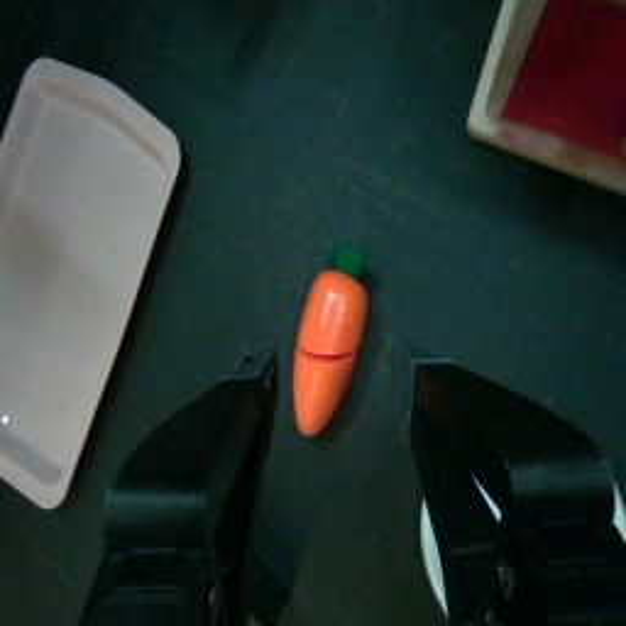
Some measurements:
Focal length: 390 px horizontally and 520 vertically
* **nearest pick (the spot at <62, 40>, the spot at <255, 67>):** The spot at <255, 67>
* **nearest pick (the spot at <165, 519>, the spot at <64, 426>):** The spot at <165, 519>
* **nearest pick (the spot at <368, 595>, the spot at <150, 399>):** The spot at <368, 595>
